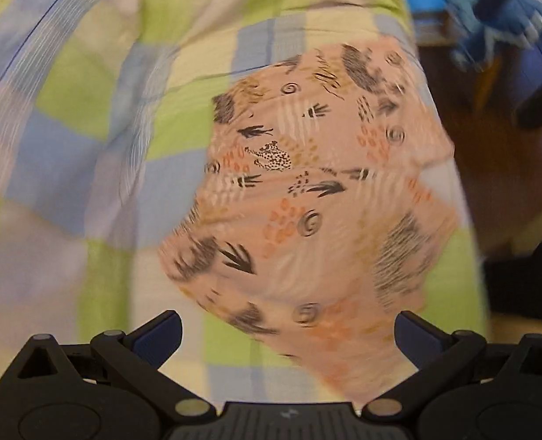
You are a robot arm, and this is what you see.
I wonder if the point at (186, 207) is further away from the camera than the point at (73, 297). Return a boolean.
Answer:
true
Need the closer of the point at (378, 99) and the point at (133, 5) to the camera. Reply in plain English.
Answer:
The point at (378, 99) is in front.
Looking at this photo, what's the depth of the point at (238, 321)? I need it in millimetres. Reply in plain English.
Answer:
The point at (238, 321) sits about 409 millimetres away.
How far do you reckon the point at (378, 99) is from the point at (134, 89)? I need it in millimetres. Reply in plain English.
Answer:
Straight line: 514 millimetres.
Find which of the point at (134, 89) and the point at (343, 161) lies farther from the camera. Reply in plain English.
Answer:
The point at (134, 89) is further away.
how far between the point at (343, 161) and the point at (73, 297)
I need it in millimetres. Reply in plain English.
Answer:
That's roughly 426 millimetres.
